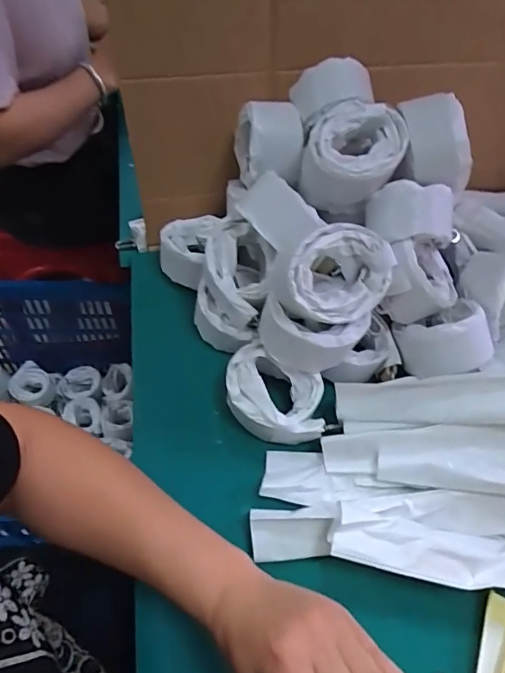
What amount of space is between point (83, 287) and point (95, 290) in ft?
0.085

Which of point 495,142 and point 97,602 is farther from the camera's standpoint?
point 495,142

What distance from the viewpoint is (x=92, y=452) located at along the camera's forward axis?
1.192ft

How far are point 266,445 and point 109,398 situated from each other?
0.826 metres

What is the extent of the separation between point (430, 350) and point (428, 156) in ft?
0.646

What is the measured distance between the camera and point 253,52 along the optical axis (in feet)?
2.878

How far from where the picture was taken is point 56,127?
0.724 meters

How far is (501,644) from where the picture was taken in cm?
37.6

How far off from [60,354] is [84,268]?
0.300 metres

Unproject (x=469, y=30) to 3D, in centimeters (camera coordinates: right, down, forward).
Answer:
(26.3, -37.0, 56.1)

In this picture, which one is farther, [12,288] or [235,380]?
[12,288]

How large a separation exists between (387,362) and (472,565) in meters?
0.198

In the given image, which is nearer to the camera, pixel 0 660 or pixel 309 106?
pixel 0 660

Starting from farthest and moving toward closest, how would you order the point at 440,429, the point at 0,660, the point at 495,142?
the point at 495,142, the point at 440,429, the point at 0,660

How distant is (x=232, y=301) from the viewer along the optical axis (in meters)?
0.471

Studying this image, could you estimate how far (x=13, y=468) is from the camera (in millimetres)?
314

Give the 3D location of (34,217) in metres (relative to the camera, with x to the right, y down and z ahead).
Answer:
(-0.434, -0.237, 0.955)

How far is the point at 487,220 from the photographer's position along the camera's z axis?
0.564 metres

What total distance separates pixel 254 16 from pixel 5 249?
2.326 ft

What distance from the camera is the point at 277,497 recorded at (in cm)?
42.7

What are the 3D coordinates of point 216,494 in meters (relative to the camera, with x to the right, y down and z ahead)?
(-0.033, 0.148, 0.443)

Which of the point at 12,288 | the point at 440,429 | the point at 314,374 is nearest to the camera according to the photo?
the point at 440,429

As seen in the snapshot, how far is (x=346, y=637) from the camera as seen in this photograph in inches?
10.48
